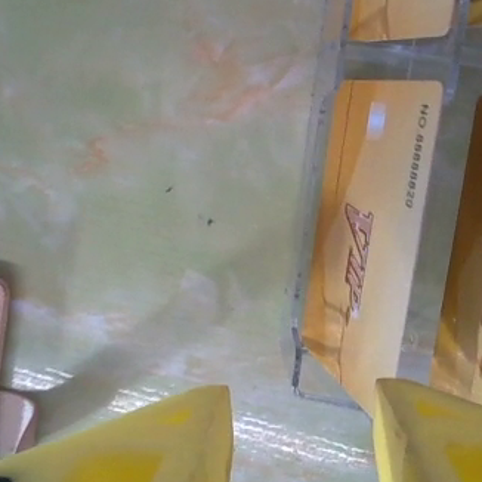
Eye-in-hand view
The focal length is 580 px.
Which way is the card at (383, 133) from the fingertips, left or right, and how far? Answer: right 0.9 inches
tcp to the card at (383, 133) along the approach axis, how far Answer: 2.9 inches
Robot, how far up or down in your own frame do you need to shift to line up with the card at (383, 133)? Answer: up 0.8 inches
